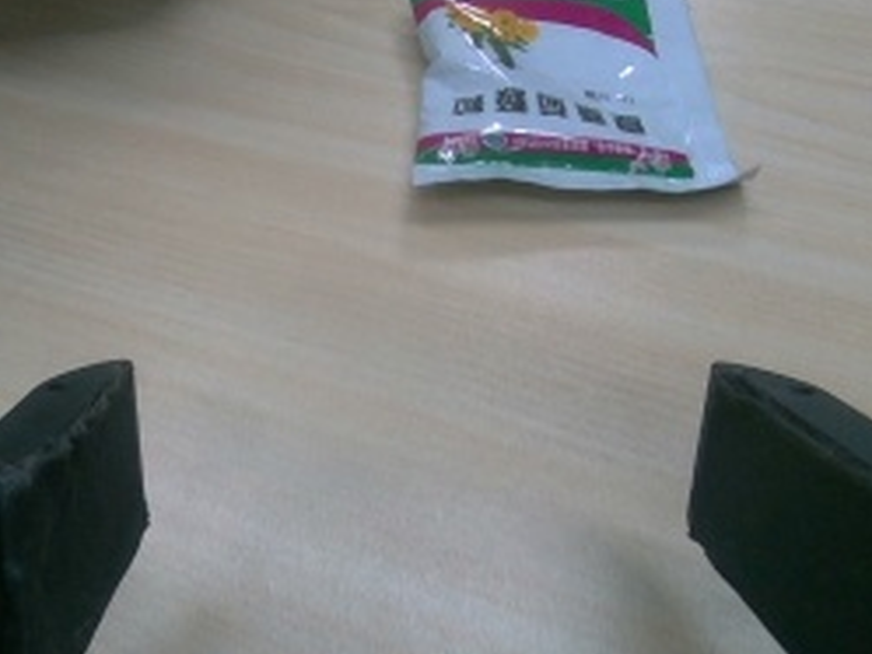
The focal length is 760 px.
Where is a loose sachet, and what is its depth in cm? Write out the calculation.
Position in the image: (558, 82)
Edge pixels: (421, 80), (705, 80)
Span in pixels = 705 - 421 = 284 px
Actual span ≈ 6.7 cm
Distance = focal length * actual span / span in pixels = 760 * 6.7 / 284 = 17.9 cm
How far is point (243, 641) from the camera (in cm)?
10.9
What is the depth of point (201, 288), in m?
0.149
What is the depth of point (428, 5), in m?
0.185
